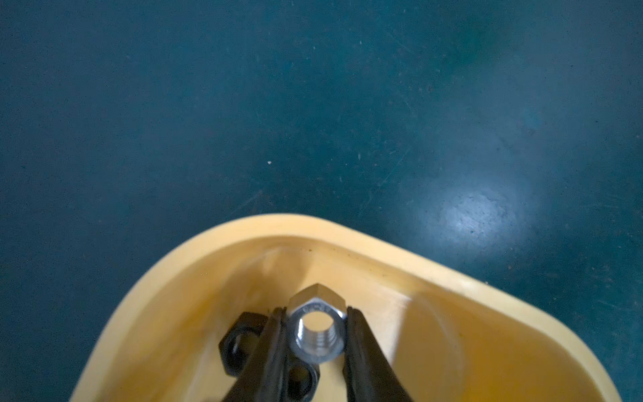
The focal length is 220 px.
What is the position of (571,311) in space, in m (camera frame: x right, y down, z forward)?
(0.158, 0.068, 0.140)

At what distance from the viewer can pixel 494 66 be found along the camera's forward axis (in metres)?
0.15

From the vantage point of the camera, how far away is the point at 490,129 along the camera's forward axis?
14.5 cm

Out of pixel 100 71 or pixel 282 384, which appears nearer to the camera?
pixel 282 384

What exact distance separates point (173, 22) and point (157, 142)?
2.61 inches

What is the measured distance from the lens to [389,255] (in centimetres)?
6.7

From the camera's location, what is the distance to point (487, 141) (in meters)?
0.14

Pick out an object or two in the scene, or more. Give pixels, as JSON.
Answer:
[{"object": "silver nut", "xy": [317, 331]}]

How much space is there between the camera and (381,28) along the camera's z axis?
0.467 ft

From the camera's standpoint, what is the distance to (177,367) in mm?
103

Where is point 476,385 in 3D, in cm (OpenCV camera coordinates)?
(8.1, 9.1, 11.4)

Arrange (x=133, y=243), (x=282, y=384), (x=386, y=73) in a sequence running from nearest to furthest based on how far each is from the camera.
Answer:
(x=282, y=384) → (x=133, y=243) → (x=386, y=73)

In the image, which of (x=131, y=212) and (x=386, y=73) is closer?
(x=131, y=212)

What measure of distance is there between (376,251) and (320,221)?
0.02m

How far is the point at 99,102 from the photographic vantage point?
122 mm

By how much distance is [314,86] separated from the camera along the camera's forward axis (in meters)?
0.14

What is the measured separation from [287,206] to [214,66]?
86 millimetres

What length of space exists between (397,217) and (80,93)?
0.611 feet
